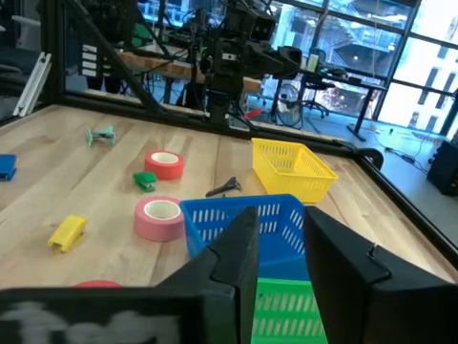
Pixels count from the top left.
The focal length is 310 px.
Question: Ranking the objects by how close they appear to the image's bottom edge, closest first, does the red roll @ (165, 162) rank above the pink tape roll @ (160, 225)? Return JSON.
Answer: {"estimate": "no"}

Question: In a coordinate system for this image where y increases upward, would the pink tape roll @ (160, 225) get a higher y value than the red roll @ (165, 162)? Return JSON.
Answer: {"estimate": "no"}

